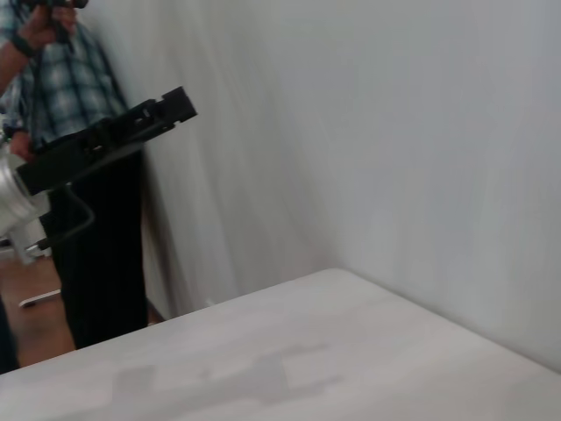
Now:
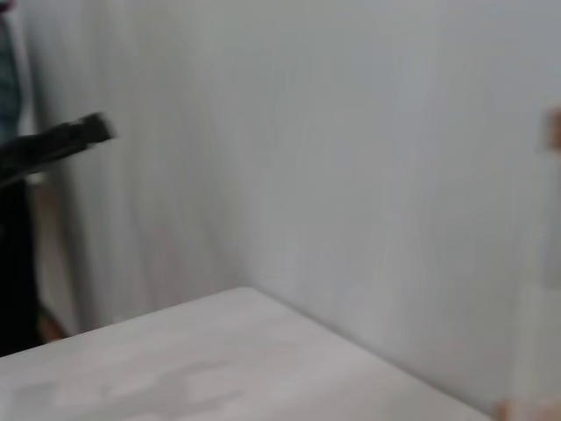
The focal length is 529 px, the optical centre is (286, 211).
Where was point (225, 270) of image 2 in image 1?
[314, 252]
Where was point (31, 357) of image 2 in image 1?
[130, 341]
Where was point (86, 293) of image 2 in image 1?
[178, 279]
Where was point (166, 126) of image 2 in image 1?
[247, 108]
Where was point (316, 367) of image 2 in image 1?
[419, 351]
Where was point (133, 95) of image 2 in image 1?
[214, 80]
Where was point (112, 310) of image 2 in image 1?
[204, 295]
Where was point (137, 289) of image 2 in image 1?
[226, 275]
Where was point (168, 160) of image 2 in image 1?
[251, 142]
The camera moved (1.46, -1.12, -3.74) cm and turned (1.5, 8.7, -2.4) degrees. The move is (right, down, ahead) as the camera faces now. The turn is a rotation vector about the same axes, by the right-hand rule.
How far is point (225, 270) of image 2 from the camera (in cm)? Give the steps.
In image 1: (314, 252)
Lens distortion: small
Without the rotation = (314, 252) rotated by (-1.5, -8.7, 2.4) degrees = (231, 266)
Parallax in x = 231 − 225 = 6 px, too small to triangulate
Estimated depth ≈ 97.0 cm
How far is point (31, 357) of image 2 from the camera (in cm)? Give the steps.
In image 1: (130, 341)
Lens distortion: small
Without the rotation = (130, 341) rotated by (-1.5, -8.7, 2.4) degrees = (30, 355)
Parallax in y = 355 − 357 = -2 px, too small to triangulate
Estimated depth ≈ 70.9 cm
